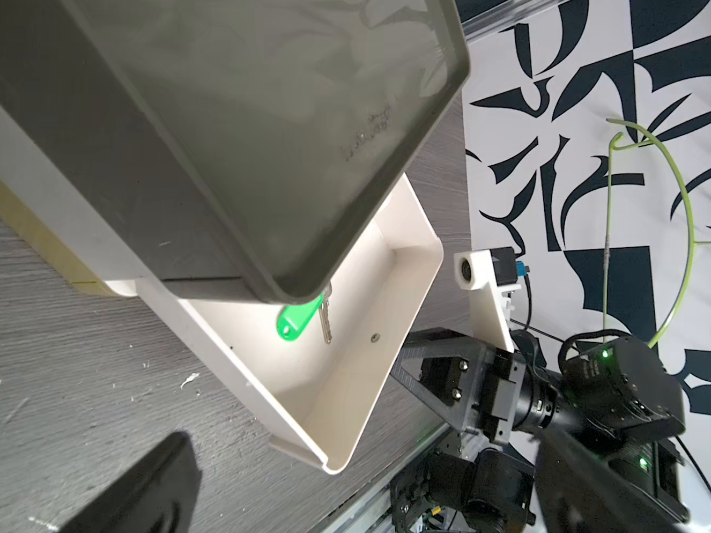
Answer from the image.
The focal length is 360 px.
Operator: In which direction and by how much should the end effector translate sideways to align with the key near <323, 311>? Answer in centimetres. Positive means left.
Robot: +3.2
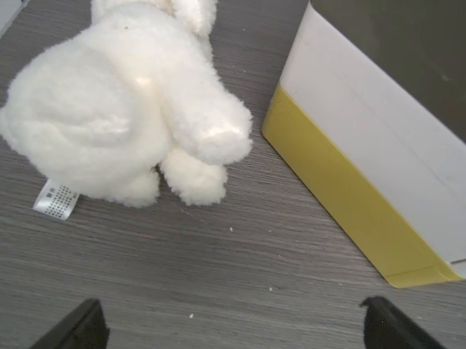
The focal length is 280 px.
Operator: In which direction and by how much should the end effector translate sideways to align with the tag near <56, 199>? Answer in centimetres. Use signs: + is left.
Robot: +13.7
